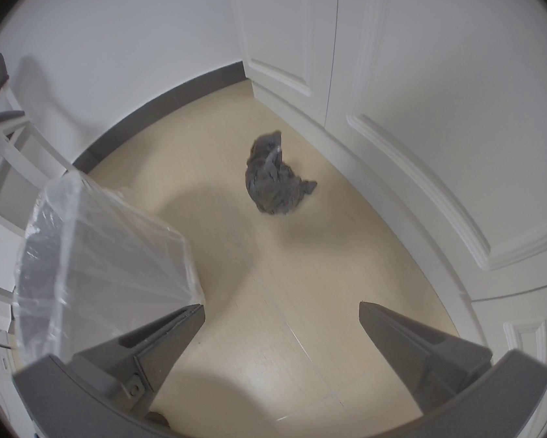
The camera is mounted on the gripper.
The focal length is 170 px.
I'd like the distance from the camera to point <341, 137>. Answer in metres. 0.272
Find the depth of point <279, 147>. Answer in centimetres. 18.7
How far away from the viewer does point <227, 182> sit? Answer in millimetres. 377
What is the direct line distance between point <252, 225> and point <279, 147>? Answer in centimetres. 17.4
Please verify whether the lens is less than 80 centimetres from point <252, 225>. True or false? True
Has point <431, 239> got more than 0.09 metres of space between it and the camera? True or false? True
